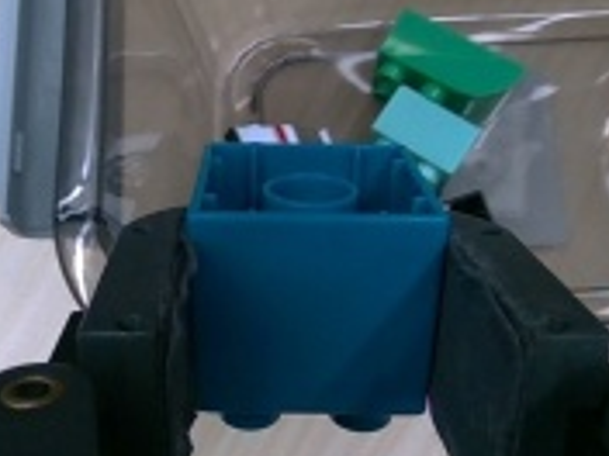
Is pixel (524, 395) more distant from the camera than 5.1 cm?
1) No
2) Yes
Answer:
2)
What's the z-distance of pixel (326, 126) from the camera?
1) 16 cm
2) 54 cm
3) 30 cm
Answer:
3)
I need to know: is pixel (8, 450) over 10 cm from the camera?
1) Yes
2) No
Answer:
2)
Check which of pixel (586, 60) and pixel (430, 153) is farther from the camera.
1) pixel (586, 60)
2) pixel (430, 153)
Answer:
1)
